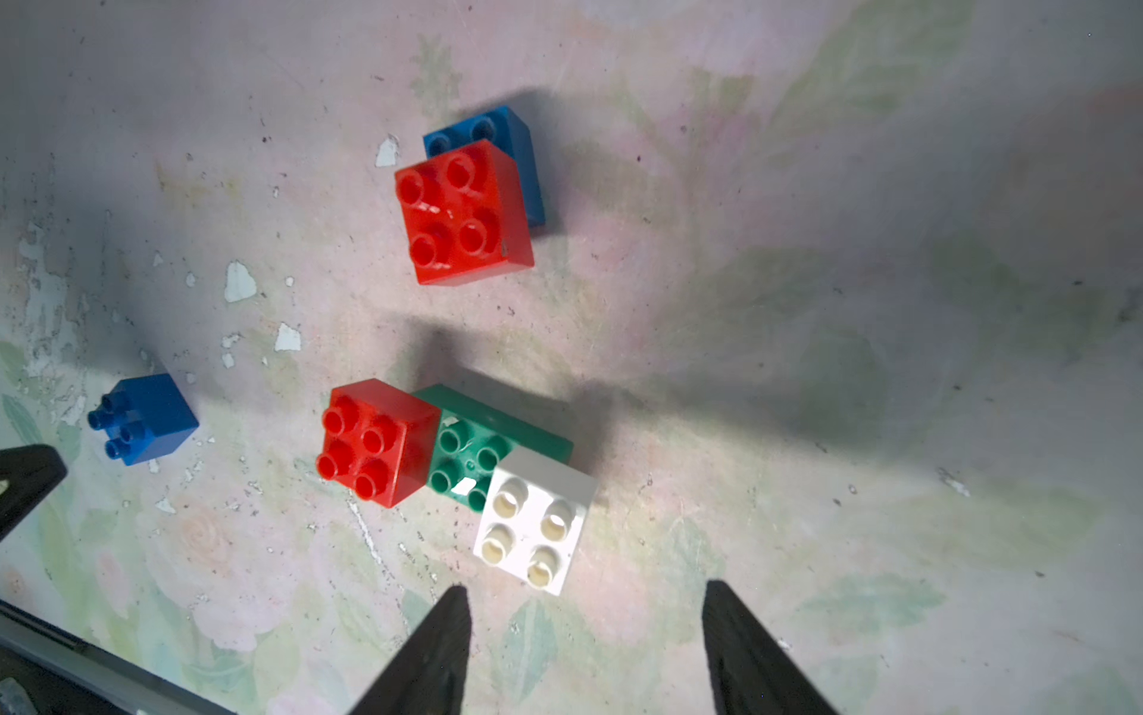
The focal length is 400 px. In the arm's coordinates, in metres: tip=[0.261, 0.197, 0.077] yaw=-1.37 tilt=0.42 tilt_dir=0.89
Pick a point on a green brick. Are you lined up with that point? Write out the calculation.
Green brick: pixel (478, 433)
Going straight down, the gripper lands at: (623, 481)
Offset right in the image ~ -0.051 m
Offset up in the image ~ 0.019 m
Image right, in the arm's axes = (cos(yaw), sin(yaw)) = (cos(-1.37), sin(-1.37)) = (0.199, -0.980)
Image up, in the arm's axes = (-sin(yaw), cos(yaw)) = (0.980, 0.199)
Move = offset right * image right + offset up * image up = -0.051 * (0.199, -0.980) + 0.019 * (0.980, 0.199) = (0.008, 0.054) m
Target = tip + move = (0.261, 0.197) + (0.008, 0.054) = (0.269, 0.251) m
Distance to move = sqrt(0.008**2 + 0.054**2) = 0.055 m
Lined up (within 0.02 m)? 0.055 >= 0.02, so no
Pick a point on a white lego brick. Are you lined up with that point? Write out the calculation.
White lego brick: pixel (542, 495)
Going straight down, the gripper lands at: (623, 481)
Offset right in the image ~ -0.019 m
Offset up in the image ~ 0.008 m (measured in the arm's xy plane; from this camera angle, the point appears below the landing spot)
Image right, in the arm's axes = (cos(yaw), sin(yaw)) = (cos(-1.37), sin(-1.37)) = (0.199, -0.980)
Image up, in the arm's axes = (-sin(yaw), cos(yaw)) = (0.980, 0.199)
Move = offset right * image right + offset up * image up = -0.019 * (0.199, -0.980) + 0.008 * (0.980, 0.199) = (0.004, 0.020) m
Target = tip + move = (0.261, 0.197) + (0.004, 0.020) = (0.265, 0.217) m
Distance to move = sqrt(0.004**2 + 0.020**2) = 0.02040 m
Lined up (within 0.02 m)? 0.02040 >= 0.02, so no
